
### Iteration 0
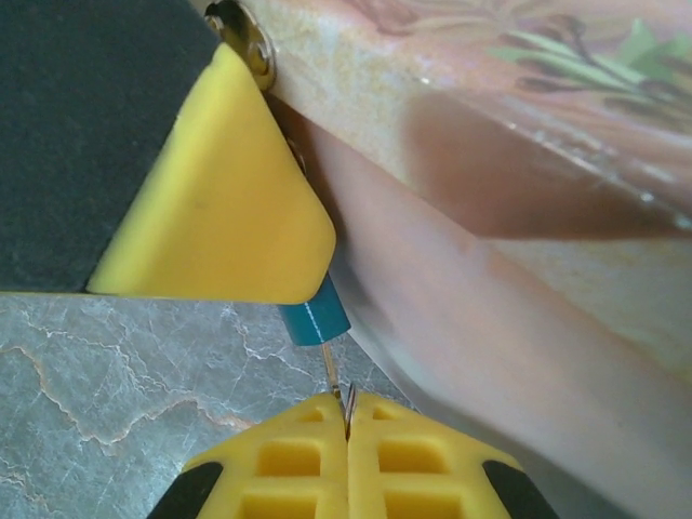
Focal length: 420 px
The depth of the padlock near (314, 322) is 8.7 centimetres.

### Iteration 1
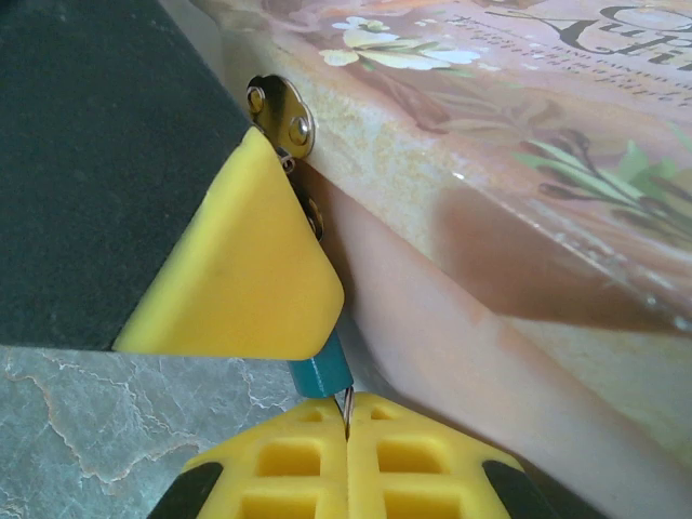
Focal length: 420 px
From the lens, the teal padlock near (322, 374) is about 8.7 centimetres away.
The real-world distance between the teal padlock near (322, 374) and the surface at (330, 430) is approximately 1.5 centimetres.
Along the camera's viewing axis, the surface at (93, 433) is 20.9 centimetres out.

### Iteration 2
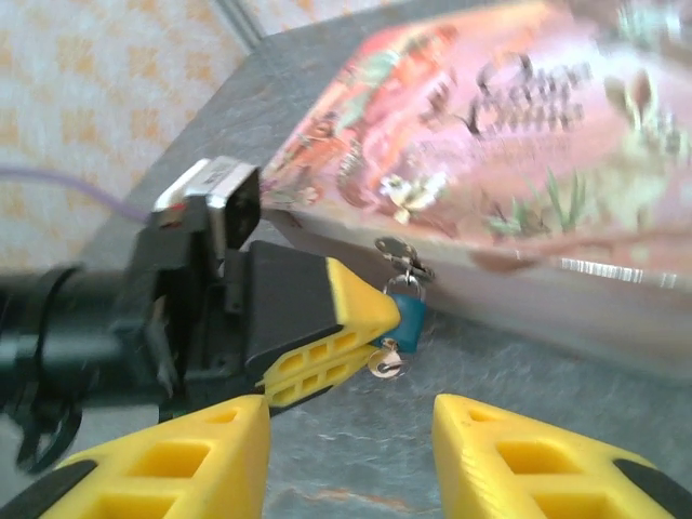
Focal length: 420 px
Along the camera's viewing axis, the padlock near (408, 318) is 18.8 centimetres out.

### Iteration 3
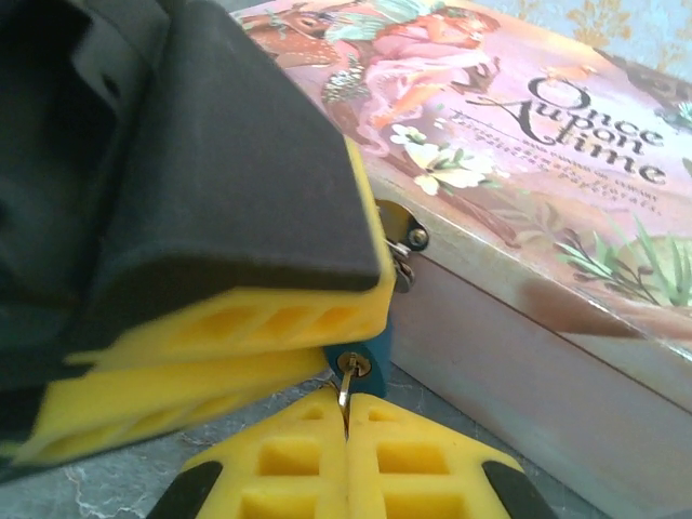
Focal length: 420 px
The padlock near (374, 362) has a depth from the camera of 9.5 centimetres.
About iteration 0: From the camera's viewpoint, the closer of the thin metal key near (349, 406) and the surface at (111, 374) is the thin metal key near (349, 406).
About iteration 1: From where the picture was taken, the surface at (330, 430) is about 7.4 centimetres away.
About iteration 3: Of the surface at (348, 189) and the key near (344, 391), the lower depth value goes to the surface at (348, 189).
